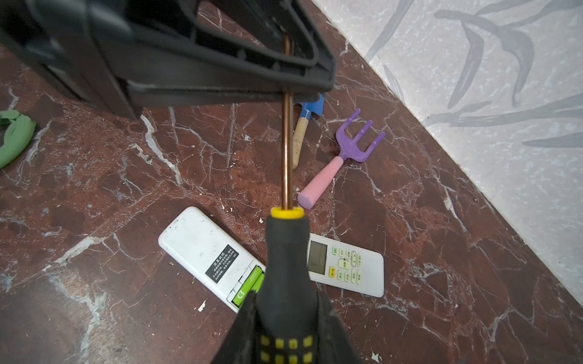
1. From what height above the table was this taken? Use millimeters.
277 mm
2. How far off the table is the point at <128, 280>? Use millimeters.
0 mm
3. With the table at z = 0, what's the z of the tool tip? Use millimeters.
174 mm
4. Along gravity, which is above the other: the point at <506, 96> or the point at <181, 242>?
the point at <506, 96>
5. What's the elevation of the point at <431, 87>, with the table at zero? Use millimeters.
41 mm
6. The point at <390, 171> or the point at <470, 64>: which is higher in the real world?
the point at <470, 64>
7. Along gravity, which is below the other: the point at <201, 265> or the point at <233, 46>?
the point at <201, 265>
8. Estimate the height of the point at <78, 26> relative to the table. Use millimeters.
239 mm
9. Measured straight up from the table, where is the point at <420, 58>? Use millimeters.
61 mm
